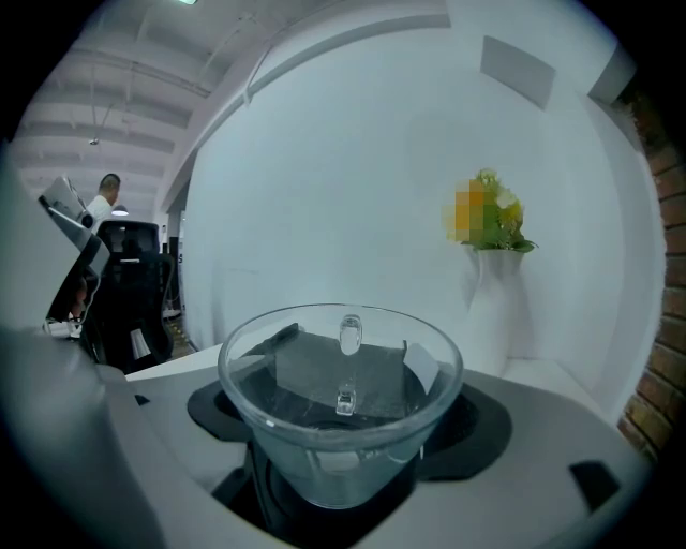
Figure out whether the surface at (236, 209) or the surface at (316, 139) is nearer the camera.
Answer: The surface at (316, 139)
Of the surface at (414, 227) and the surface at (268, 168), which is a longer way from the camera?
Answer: The surface at (268, 168)
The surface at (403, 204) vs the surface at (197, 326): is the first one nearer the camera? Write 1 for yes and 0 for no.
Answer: 1
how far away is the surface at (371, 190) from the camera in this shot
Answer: 39.1 centimetres
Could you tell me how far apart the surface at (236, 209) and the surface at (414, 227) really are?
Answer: 78.9 centimetres
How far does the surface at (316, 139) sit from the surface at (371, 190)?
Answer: 30.1 centimetres
